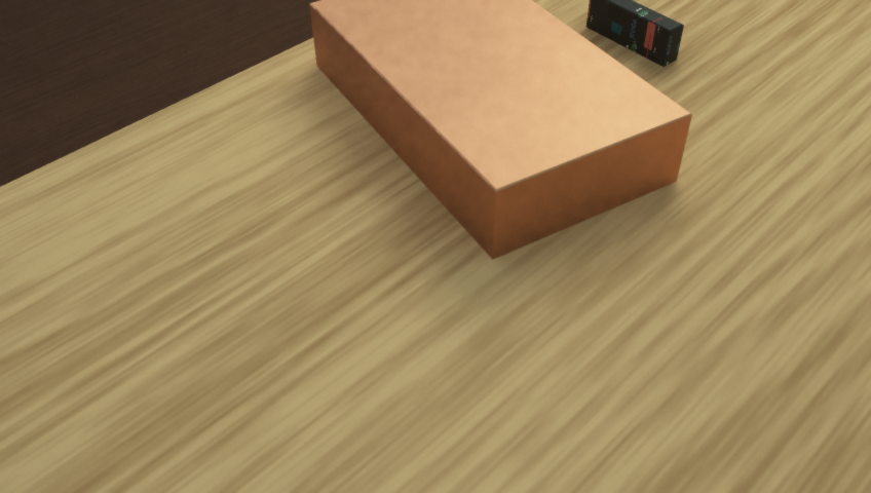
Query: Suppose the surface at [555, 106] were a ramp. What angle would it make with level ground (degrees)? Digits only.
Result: 0
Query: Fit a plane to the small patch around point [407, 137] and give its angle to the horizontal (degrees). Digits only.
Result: 90
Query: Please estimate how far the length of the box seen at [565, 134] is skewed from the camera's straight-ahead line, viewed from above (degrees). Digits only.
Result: 30
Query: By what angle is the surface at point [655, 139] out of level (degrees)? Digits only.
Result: 90
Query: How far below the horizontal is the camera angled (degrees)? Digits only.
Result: 43
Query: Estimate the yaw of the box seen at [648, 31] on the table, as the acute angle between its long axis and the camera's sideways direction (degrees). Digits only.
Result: 50
